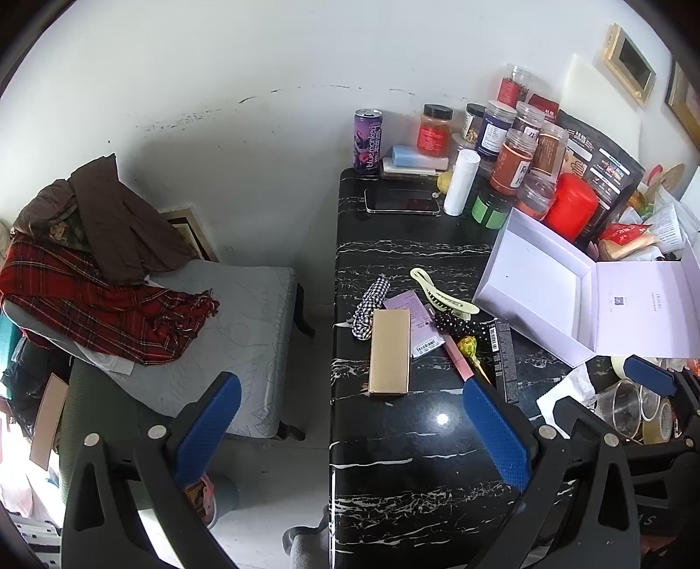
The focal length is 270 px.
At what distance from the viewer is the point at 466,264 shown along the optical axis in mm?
422

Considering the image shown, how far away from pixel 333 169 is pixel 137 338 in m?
0.643

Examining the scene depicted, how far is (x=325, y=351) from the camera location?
1118 millimetres

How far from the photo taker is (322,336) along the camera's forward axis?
115.0cm

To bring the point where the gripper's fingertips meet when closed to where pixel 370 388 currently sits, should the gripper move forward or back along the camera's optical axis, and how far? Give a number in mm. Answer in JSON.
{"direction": "forward", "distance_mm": 154}

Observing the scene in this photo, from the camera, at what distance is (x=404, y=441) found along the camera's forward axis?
28.3cm

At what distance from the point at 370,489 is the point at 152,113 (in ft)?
2.723

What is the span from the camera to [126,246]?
478 millimetres

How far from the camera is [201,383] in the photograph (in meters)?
0.576

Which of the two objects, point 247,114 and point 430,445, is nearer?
point 430,445

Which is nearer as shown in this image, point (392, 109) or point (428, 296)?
point (428, 296)

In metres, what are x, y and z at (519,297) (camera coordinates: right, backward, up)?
(0.285, -0.383, -0.002)

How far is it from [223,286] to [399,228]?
537 mm

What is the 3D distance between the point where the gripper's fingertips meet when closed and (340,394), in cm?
20.5

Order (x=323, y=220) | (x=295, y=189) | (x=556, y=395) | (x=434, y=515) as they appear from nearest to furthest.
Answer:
(x=434, y=515)
(x=556, y=395)
(x=295, y=189)
(x=323, y=220)

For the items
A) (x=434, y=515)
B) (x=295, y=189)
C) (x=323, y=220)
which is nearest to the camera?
(x=434, y=515)

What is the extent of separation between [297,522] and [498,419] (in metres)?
1.093

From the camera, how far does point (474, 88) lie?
385mm

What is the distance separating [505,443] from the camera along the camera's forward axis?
0.071 m

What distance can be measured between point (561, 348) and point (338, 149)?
22.97 inches

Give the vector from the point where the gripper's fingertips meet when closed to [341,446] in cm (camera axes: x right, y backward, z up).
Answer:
(-0.9, -15.2, -14.2)

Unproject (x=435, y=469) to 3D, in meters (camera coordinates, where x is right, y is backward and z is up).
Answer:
(0.105, -0.262, -0.209)

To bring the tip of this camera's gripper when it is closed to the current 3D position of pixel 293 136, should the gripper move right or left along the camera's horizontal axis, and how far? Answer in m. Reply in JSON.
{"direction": "left", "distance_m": 0.122}

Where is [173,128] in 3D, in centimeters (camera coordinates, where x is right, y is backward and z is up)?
(-41.7, -44.3, 39.7)

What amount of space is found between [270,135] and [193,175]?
9.71 inches

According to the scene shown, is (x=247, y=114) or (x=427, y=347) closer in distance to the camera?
(x=427, y=347)

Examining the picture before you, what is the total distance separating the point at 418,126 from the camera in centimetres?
48.2
